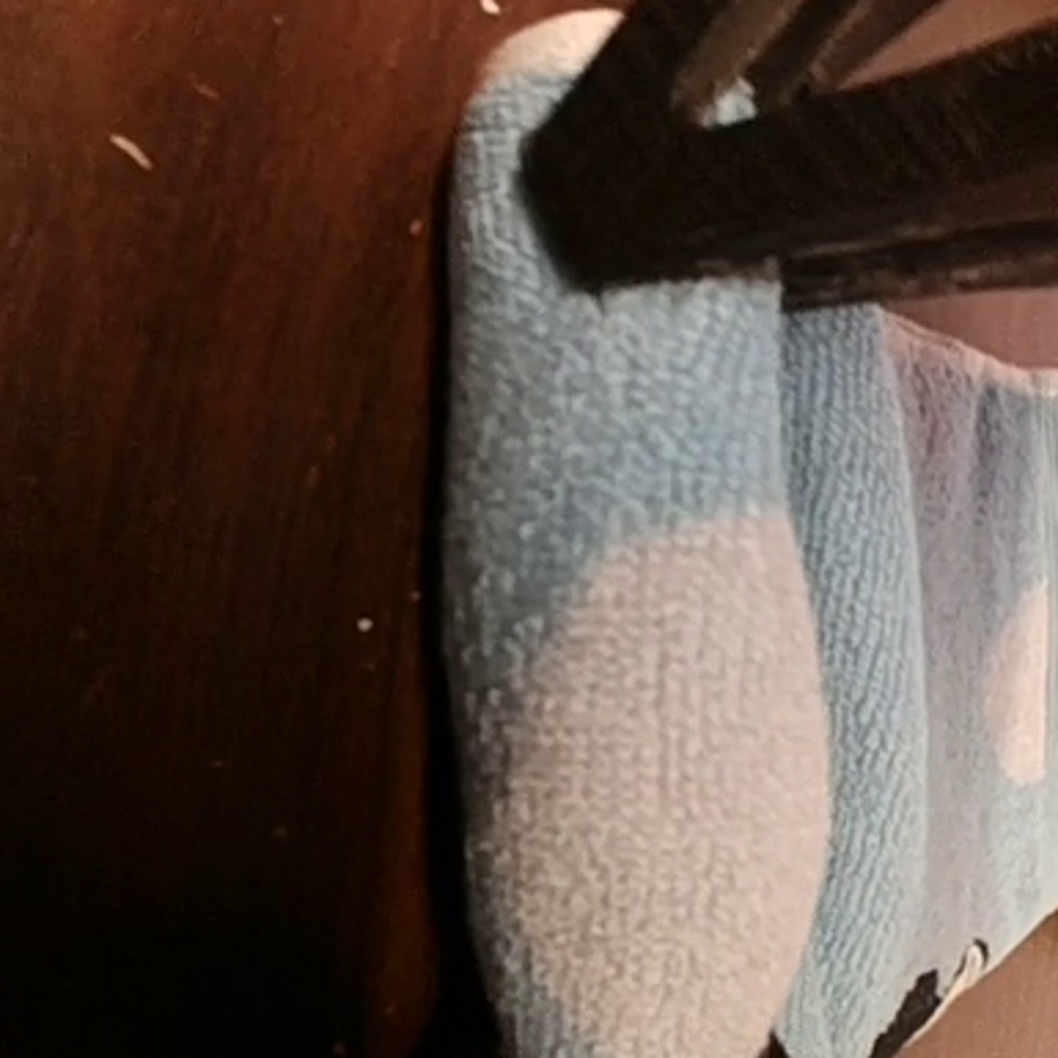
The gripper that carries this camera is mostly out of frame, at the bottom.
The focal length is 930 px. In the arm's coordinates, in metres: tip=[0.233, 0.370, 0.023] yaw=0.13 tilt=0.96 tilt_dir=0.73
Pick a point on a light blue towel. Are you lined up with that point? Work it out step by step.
Light blue towel: at (773, 561)
Where the gripper would land if lowered straight down: (542, 997)
Error right in the picture ~ -0.011 m (measured in the arm's xy plane; from this camera angle, the point appears right of the landing spot)
Error up in the picture ~ 0.050 m
Picture right, in the arm's axes = (cos(yaw), sin(yaw)) = (cos(0.13), sin(0.13)) = (0.992, 0.130)
Picture up, in the arm's axes = (-sin(yaw), cos(yaw)) = (-0.130, 0.992)
Move = error right * picture right + error up * picture up = -0.011 * (0.992, 0.130) + 0.050 * (-0.130, 0.992) = (-0.017, 0.048) m
Goal = tip + move = (0.233, 0.370) + (-0.017, 0.048) = (0.216, 0.418) m
Length of the move = sqrt((-0.017)**2 + 0.048**2) = 0.051 m
Lined up (within 0.02 m)? 0.051 >= 0.02, so no
